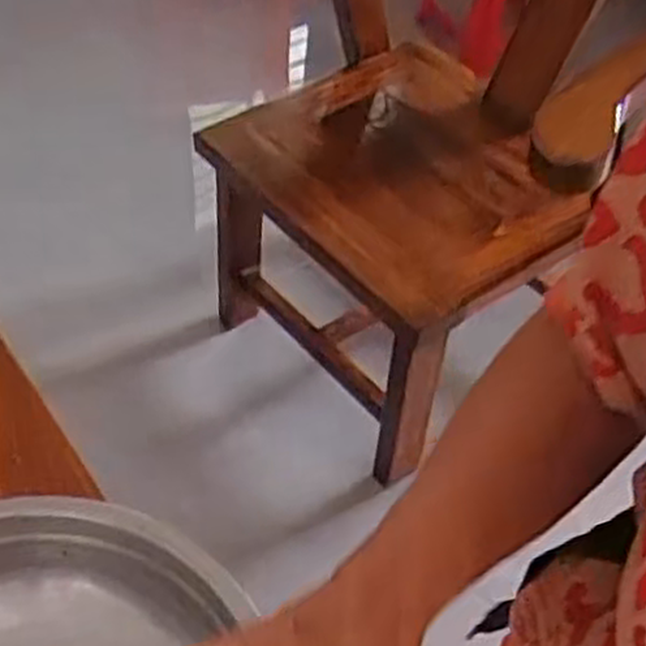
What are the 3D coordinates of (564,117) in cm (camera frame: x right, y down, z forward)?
(24.1, -20.6, 94.9)

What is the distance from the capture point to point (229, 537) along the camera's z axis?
131.1 cm

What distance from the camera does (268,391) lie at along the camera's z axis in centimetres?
147.5

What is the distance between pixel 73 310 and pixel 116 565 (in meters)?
1.098

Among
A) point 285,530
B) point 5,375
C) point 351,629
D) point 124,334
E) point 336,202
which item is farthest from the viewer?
point 124,334

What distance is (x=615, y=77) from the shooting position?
97.6 centimetres

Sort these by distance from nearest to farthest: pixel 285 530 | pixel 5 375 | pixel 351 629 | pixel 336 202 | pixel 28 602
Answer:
1. pixel 351 629
2. pixel 28 602
3. pixel 5 375
4. pixel 336 202
5. pixel 285 530

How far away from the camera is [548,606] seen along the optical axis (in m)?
0.448

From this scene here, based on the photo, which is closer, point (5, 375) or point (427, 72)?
point (5, 375)

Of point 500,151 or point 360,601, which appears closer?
point 360,601

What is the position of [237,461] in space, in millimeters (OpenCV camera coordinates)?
(-130, 209, 1399)

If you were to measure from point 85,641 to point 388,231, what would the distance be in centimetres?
76.3

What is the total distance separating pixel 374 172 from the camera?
123.1 cm

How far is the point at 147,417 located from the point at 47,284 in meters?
0.349

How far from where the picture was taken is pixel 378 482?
1.338m

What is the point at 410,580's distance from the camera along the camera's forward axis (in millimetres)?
310

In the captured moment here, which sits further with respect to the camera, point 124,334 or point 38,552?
point 124,334

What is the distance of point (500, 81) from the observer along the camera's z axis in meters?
1.314

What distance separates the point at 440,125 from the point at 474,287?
269mm

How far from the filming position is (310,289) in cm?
175.0

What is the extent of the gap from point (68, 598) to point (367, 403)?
0.987m

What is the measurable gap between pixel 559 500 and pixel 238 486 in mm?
1037

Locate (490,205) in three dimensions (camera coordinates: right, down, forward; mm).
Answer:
(215, -153, 1222)
